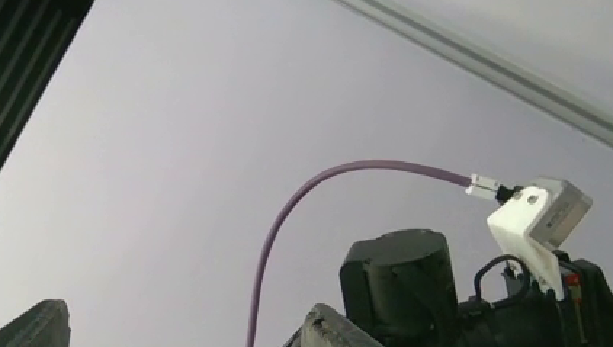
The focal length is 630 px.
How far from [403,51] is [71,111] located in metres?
0.515

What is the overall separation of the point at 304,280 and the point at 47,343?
0.847 metres

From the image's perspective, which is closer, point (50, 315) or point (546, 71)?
point (50, 315)

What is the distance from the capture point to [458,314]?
0.431 meters

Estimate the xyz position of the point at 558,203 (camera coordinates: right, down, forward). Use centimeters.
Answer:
(15.3, 2.0, 42.0)

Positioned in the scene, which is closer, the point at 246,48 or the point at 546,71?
the point at 546,71

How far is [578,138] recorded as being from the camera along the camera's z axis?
96.2 cm

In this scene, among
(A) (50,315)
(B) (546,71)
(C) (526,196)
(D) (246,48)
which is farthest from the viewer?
(D) (246,48)

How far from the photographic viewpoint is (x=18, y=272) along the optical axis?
0.956 metres

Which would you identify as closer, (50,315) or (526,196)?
(50,315)

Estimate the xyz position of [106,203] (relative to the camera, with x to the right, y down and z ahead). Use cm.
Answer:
(-31.6, 4.7, 96.3)

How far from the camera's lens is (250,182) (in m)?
0.965

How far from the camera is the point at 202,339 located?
94.7 centimetres

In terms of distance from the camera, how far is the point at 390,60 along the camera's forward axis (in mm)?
975

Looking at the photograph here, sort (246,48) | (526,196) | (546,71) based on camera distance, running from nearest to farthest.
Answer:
(526,196) → (546,71) → (246,48)

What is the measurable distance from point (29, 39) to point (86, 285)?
84.46 inches

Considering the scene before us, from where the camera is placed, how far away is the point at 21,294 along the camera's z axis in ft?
3.128

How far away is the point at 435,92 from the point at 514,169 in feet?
0.515

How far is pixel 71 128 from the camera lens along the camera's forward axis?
97.3cm

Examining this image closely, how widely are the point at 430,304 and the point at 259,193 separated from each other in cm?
57.3

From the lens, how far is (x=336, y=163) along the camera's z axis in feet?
3.165

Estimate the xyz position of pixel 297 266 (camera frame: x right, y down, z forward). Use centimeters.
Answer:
(-1.6, 14.1, 95.5)

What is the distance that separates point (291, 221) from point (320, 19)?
0.304 m
